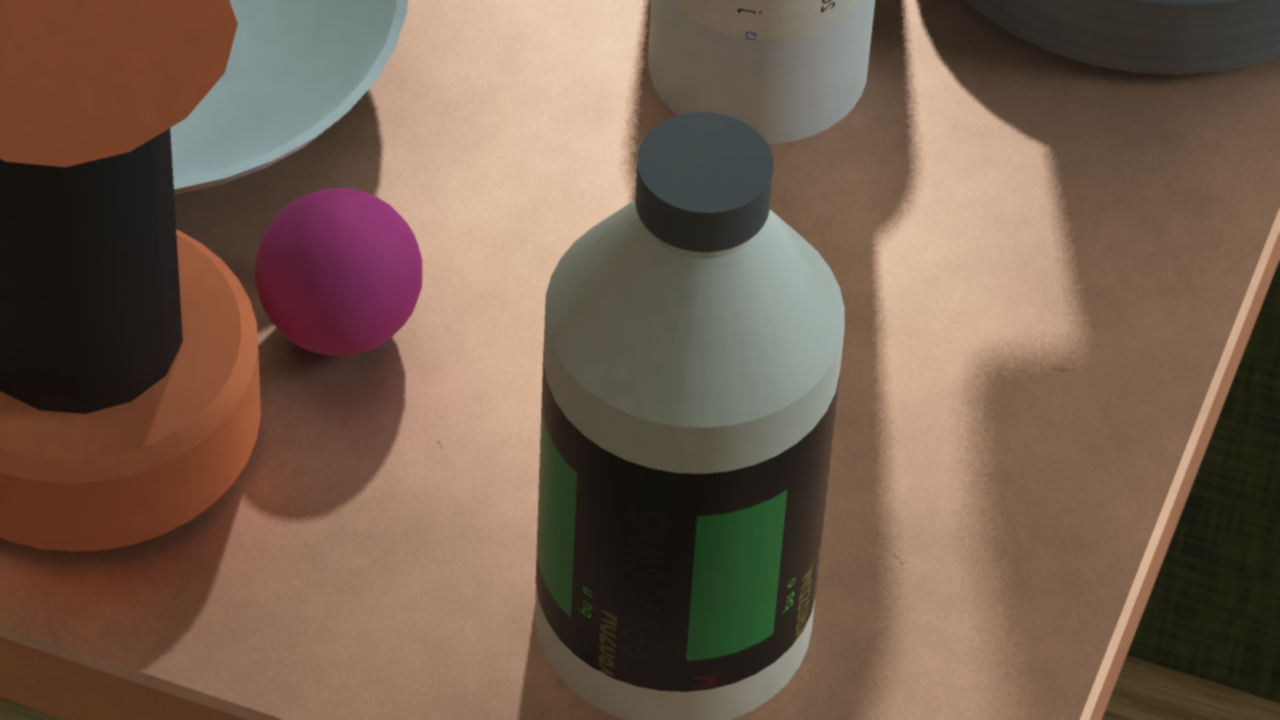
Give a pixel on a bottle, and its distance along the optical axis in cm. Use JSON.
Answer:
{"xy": [686, 436], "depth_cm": 103.9}

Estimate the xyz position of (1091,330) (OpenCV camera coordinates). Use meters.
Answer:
(0.118, -0.008, 1.211)

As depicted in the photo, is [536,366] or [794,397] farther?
[536,366]

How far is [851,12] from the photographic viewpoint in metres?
1.224

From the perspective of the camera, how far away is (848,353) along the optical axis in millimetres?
1203

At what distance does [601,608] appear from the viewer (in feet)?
3.598

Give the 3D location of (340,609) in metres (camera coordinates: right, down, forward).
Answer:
(-0.074, 0.061, 1.143)

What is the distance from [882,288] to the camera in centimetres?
121.7

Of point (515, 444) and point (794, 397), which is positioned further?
point (515, 444)

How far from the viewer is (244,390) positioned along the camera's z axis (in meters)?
1.147

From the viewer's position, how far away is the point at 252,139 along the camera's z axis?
1.233m

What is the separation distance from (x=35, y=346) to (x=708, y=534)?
17.4 cm

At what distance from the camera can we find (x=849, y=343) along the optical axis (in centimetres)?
120.5

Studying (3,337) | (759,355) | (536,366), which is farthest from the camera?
(536,366)

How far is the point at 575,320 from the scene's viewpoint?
3.428 feet

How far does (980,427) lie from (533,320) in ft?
0.391

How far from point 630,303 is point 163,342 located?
15.3cm

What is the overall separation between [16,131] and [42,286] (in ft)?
0.236
